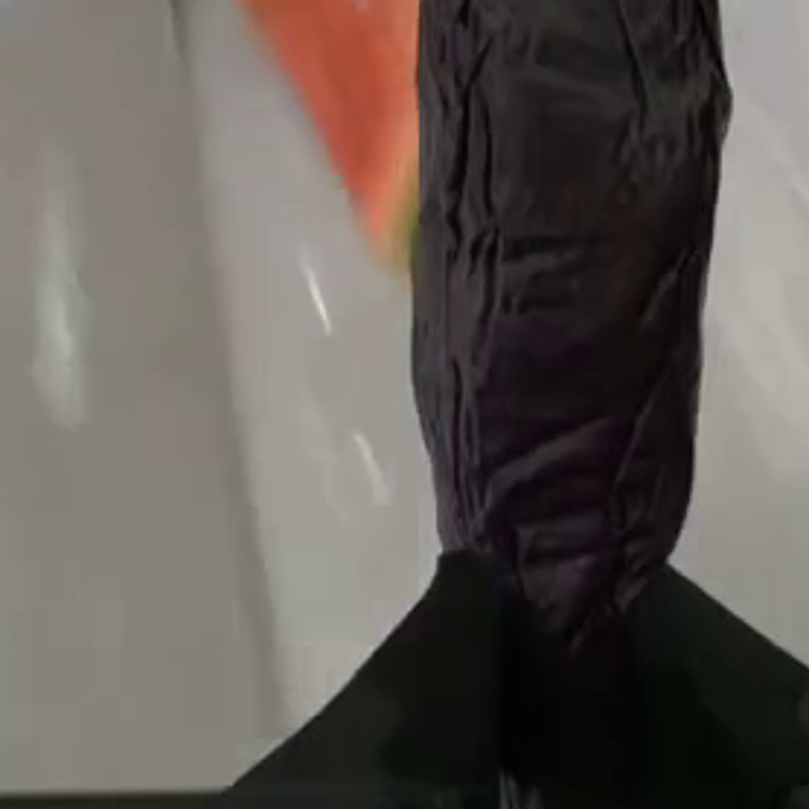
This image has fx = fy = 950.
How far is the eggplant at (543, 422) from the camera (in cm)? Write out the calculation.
Physical size ≈ 2.9 cm
Edges: (419, 420), (693, 426)
Size in pixels = √((693 − 419)² + (426 − 420)²) = 274 px
Distance from the camera = focal length × physical size / size in pixels = 950 × 2.9 / 274 = 10.1 cm
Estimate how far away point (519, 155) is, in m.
0.087
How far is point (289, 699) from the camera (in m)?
0.191
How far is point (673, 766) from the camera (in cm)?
7.8
